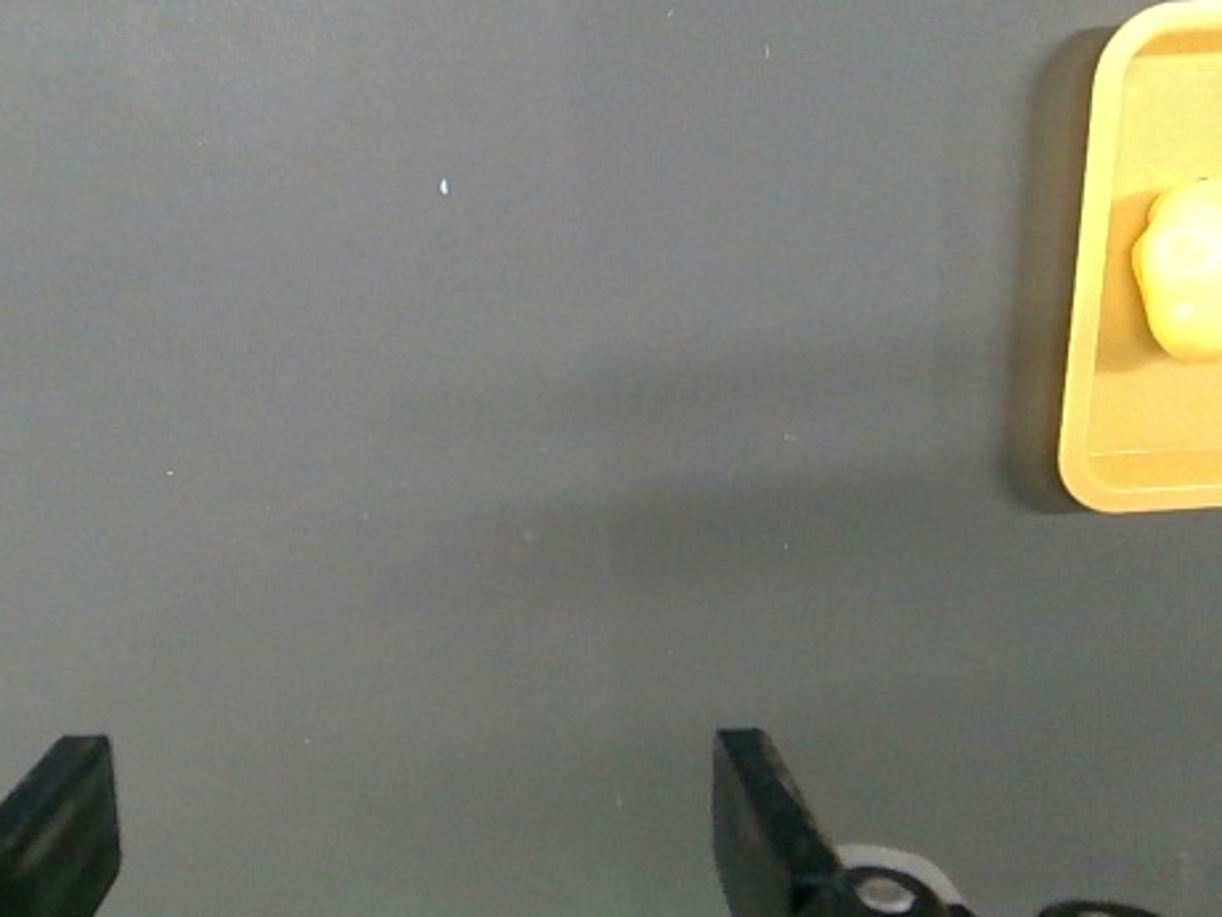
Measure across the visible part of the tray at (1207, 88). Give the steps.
True size ≈ 26.2 cm
Edge pixels: (1190, 3), (1190, 507)
Apparent size = 507 - 3 = 504 px
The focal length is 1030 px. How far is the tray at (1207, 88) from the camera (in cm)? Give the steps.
Distance from the camera = focal length * true size / apparent size = 1030 * 26.2 / 504 = 53.5 cm
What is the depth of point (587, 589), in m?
0.593
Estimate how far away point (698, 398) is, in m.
0.565
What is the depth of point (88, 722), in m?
0.610
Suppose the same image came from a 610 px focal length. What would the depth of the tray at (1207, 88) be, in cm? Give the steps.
Distance from the camera = focal length * true size / apparent size = 610 * 26.2 / 504 = 31.7 cm
